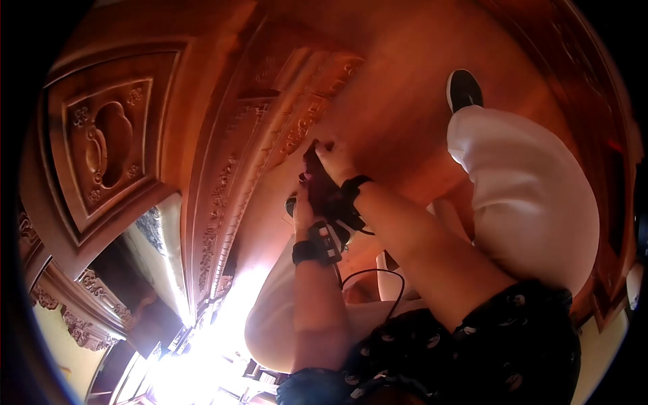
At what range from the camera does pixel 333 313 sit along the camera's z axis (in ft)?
0.97

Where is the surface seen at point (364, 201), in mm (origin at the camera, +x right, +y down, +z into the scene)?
(45, -15, 321)

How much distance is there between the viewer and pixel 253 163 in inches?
14.44

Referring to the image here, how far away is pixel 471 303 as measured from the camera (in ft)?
0.43

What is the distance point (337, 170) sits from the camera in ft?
1.20

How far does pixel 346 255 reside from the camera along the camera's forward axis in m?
0.72

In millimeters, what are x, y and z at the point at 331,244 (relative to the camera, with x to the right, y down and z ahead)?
(-6, 54, 330)

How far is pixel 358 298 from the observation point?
717mm

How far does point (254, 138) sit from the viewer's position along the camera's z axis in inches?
12.45

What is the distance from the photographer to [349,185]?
0.34 meters

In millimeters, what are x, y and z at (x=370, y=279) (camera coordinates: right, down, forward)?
(145, 283, 810)

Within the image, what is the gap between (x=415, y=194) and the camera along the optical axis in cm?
53.3
